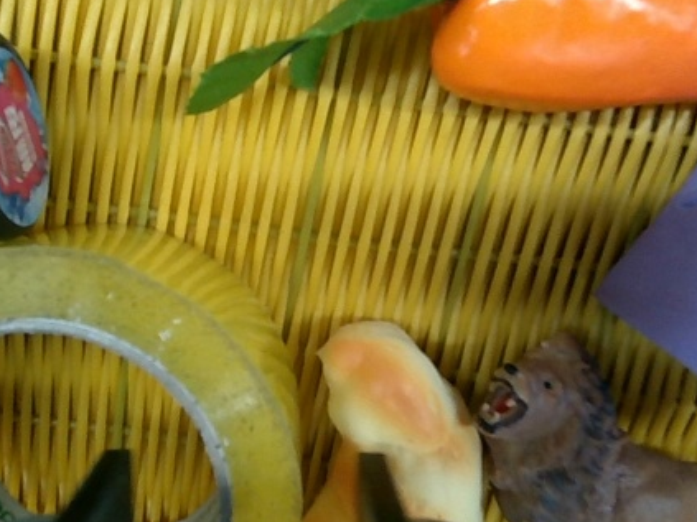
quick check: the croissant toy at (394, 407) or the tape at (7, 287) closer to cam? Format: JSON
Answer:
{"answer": "tape"}
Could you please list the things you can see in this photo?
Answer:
I can see a roll of clear tape, a toy lion with an open mouth, a bread-like item, a shiny orange item with green leaves, a purple item and part of a round colorful item, all on a yellow woven surface.
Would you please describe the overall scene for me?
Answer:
Several small objects are spread out on a yellow woven surface, seen from above. A roll of tape is at the lower left, with a pale bread-like item and a toy lion to its right, while a glossy orange item with green leaves lies along the top. A purple item and a round colorful one are partly visible at the right and left edges, and dark gripper tips show at the bottom.
